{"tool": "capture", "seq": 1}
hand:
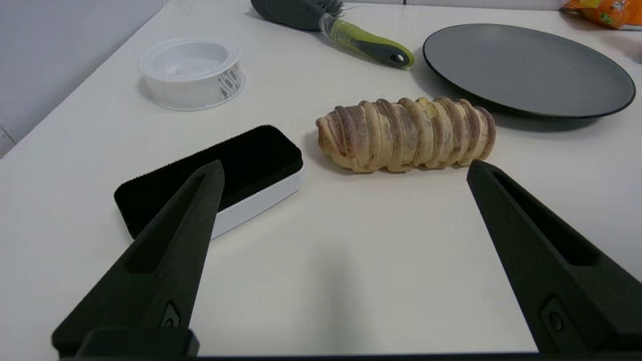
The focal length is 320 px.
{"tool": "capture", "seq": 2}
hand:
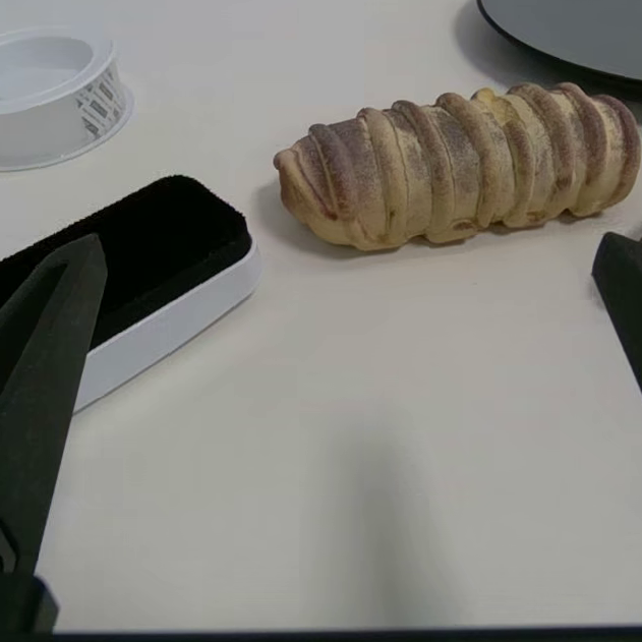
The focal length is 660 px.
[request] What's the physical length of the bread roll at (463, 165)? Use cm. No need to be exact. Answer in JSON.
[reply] {"result_cm": 14}
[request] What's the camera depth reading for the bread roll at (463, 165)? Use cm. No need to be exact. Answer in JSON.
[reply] {"result_cm": 25}
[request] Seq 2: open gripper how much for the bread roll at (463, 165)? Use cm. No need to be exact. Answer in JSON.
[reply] {"result_cm": 6}
